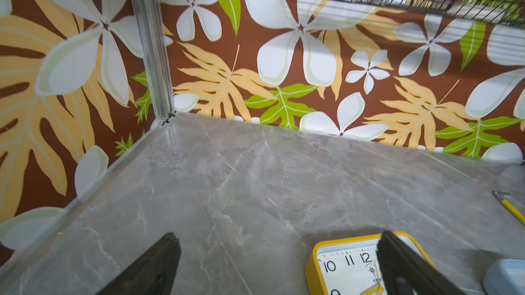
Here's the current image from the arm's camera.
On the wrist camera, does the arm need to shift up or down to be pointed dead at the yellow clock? Down.
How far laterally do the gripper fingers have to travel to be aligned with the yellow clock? Right: 75mm.
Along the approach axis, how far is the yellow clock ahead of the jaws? 64mm.
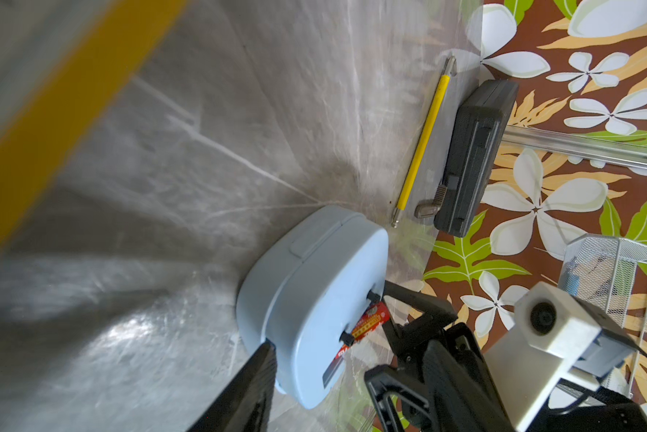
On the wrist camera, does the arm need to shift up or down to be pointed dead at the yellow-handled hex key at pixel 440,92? Up.
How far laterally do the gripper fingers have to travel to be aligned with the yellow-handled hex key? Right: 97mm.
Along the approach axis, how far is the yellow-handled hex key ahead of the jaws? 229mm.
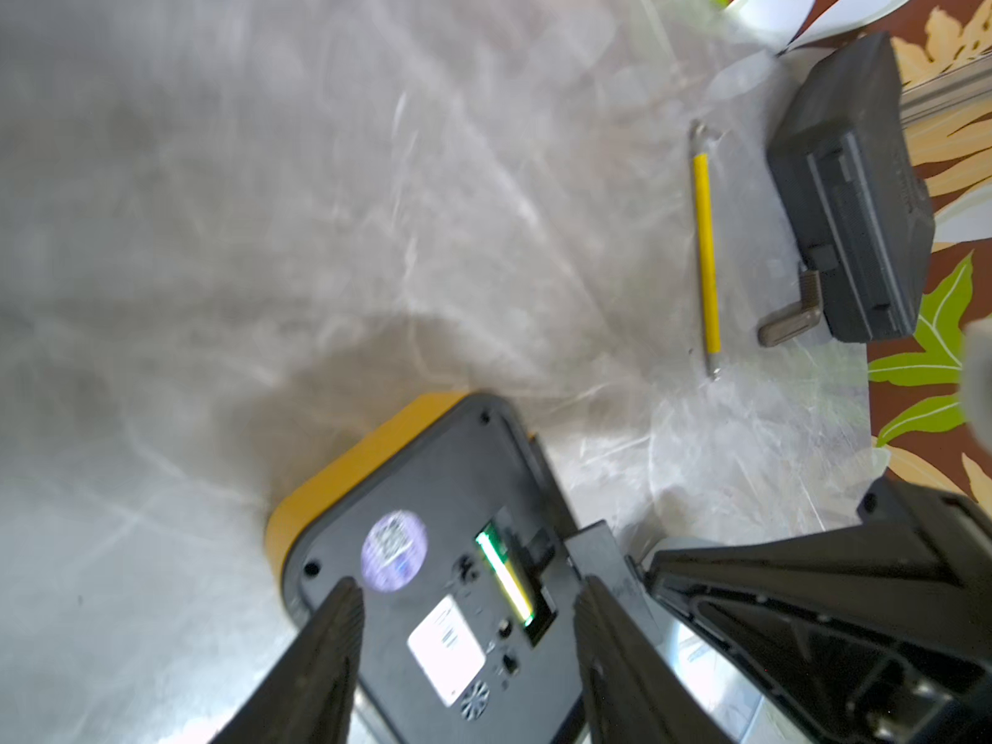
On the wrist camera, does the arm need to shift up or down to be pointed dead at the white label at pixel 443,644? Down.
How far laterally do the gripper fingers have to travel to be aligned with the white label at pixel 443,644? Left: 9mm.
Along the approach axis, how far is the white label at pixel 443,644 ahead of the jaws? 29mm.
